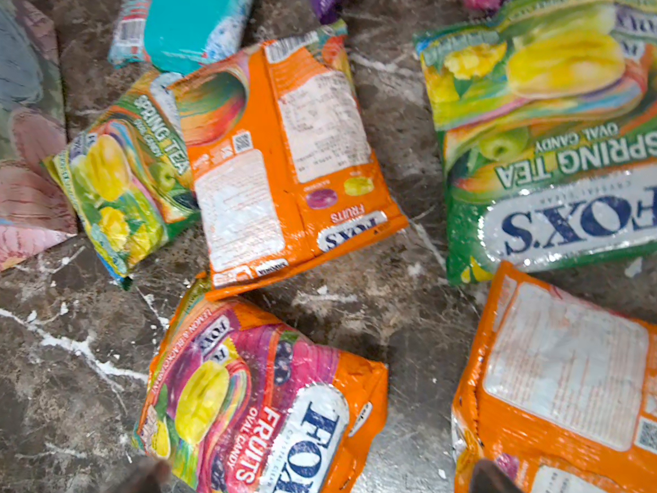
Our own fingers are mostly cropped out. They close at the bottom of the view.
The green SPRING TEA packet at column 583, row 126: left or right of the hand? Right
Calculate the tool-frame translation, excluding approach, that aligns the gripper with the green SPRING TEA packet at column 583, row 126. 13.4cm right, 6.2cm up
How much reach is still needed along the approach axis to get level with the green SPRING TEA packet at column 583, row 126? 13.2cm
